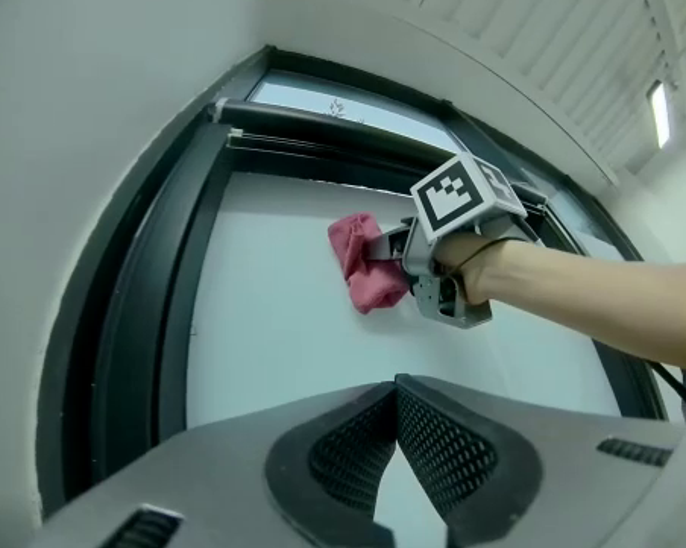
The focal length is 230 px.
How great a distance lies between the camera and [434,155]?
38.5 centimetres

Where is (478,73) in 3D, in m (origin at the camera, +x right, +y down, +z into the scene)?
(0.714, -1.163, 0.887)

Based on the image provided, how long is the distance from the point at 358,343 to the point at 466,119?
3.814 ft

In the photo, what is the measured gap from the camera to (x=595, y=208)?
1237 mm

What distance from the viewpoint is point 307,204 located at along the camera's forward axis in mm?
371

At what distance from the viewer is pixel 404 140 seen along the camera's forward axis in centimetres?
36.6

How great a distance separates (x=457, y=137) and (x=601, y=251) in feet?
3.467

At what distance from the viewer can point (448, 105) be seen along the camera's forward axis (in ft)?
3.153

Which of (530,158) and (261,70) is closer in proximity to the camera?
(261,70)

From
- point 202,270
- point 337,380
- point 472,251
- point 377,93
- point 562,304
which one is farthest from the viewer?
point 377,93

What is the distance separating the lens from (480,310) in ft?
0.666

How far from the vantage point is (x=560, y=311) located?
5.18 inches

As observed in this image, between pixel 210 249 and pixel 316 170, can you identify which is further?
pixel 316 170

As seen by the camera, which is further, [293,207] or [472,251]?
[293,207]

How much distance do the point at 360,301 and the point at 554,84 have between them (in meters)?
2.240

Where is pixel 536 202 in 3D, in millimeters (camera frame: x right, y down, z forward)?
(554, -212, 498)

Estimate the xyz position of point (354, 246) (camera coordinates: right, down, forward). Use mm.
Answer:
(14, -35, 293)

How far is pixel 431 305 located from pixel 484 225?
0.097m

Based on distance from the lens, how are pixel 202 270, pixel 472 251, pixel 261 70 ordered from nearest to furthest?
pixel 472 251 → pixel 202 270 → pixel 261 70

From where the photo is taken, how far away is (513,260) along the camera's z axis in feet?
0.519

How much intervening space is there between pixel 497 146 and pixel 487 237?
88.0 cm

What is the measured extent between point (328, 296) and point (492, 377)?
0.840 feet

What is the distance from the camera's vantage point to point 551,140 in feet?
3.951
